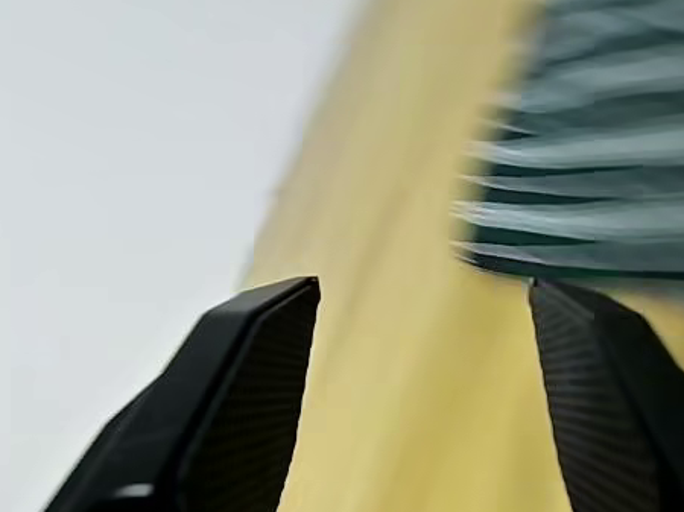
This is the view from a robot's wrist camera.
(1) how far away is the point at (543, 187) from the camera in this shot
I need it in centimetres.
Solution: about 22.5 cm
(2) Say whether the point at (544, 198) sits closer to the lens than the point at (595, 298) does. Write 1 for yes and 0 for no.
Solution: 0
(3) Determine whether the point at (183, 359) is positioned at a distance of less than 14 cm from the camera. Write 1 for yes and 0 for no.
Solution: 1
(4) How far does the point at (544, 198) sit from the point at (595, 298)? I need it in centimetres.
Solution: about 16.2 cm
